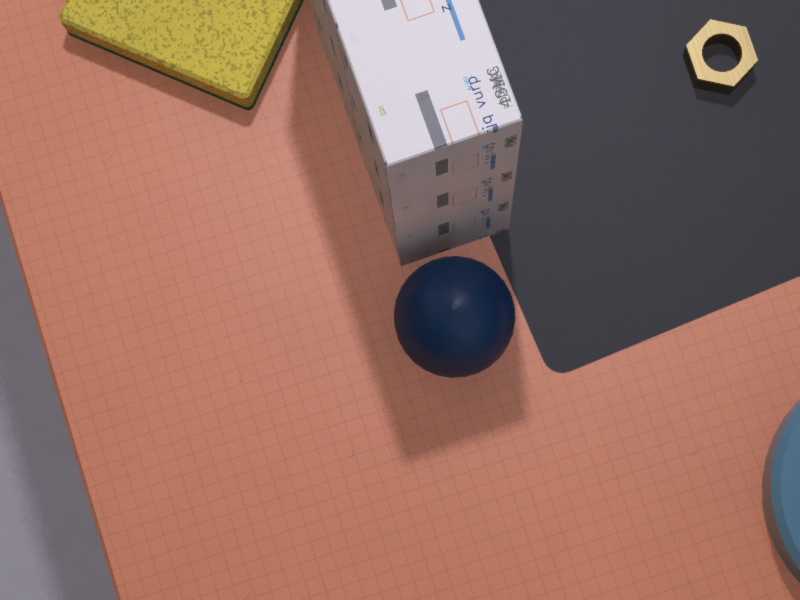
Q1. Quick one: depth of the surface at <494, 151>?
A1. 0.803 metres.

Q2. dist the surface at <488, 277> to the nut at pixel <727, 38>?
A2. 0.184 metres.

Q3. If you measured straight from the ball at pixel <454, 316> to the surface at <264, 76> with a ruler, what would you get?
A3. 0.173 metres.

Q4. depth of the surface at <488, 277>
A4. 0.922 metres.

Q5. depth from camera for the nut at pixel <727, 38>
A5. 0.978 metres.

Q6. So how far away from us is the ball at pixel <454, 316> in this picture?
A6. 0.908 metres.

